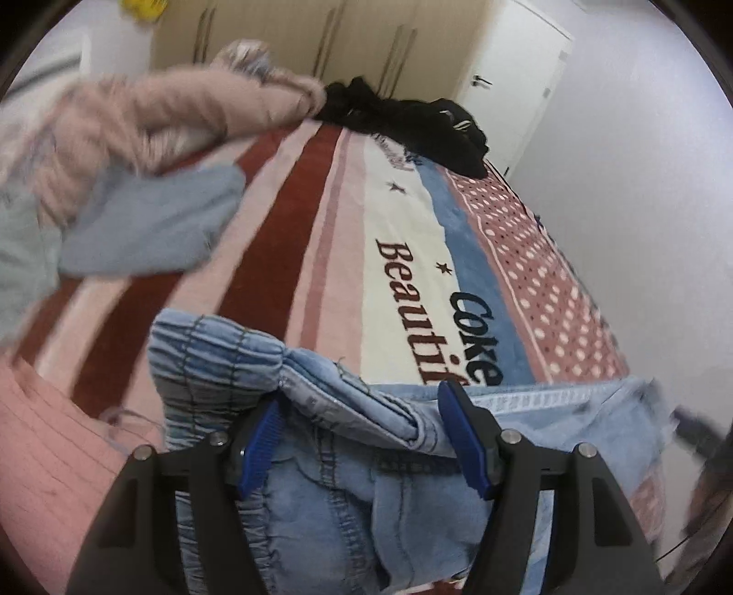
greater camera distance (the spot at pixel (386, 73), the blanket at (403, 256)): the spot at pixel (386, 73)
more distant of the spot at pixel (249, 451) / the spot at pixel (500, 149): the spot at pixel (500, 149)
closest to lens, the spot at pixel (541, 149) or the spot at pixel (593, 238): the spot at pixel (593, 238)
